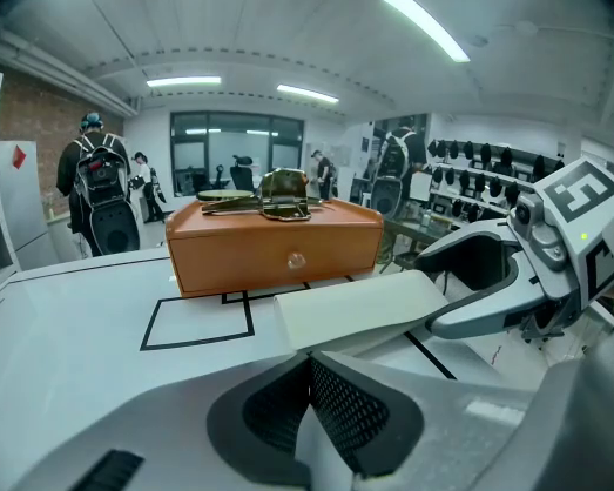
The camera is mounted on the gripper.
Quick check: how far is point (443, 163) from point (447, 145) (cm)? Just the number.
28.9
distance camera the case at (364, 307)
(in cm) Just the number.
13.0
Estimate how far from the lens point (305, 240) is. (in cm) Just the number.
18.4
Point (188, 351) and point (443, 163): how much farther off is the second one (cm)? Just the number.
202.2
